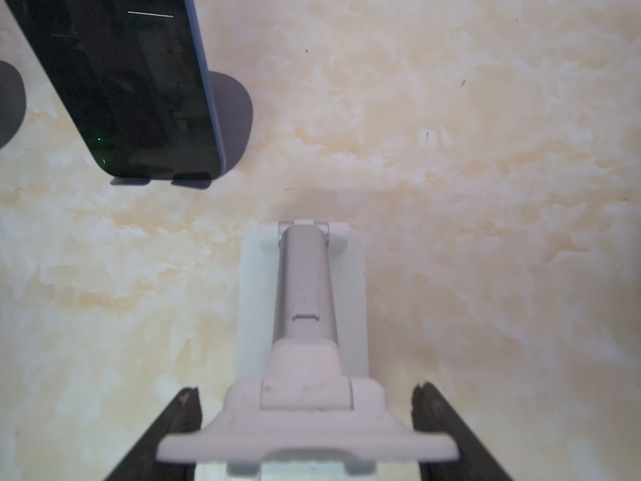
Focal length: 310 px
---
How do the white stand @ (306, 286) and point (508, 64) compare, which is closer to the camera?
The white stand @ (306, 286)
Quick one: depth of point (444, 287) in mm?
~189mm
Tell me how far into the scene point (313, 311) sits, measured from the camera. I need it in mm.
~105mm
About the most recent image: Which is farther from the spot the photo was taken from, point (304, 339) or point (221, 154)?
Point (221, 154)
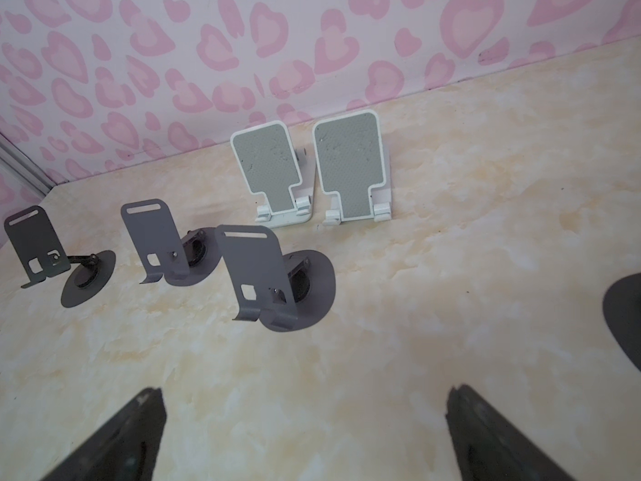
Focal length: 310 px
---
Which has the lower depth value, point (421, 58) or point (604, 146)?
Point (604, 146)
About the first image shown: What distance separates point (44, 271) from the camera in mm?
~189mm
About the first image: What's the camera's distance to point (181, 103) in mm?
~135mm
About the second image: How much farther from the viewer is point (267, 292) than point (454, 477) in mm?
~56mm
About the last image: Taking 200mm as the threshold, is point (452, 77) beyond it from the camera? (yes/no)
Yes
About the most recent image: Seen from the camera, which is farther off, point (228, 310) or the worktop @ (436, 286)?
Point (228, 310)
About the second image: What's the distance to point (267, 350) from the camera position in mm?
~273mm
